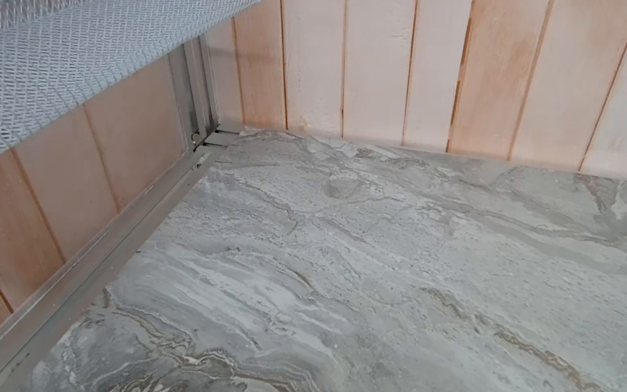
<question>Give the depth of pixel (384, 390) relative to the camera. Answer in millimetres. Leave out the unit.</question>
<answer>232</answer>
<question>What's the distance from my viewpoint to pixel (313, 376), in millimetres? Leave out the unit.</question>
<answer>240</answer>
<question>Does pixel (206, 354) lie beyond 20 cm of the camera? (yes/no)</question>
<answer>yes</answer>
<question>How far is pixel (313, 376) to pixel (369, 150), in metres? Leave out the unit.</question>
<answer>0.244</answer>
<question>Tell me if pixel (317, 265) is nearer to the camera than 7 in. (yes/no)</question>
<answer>no</answer>
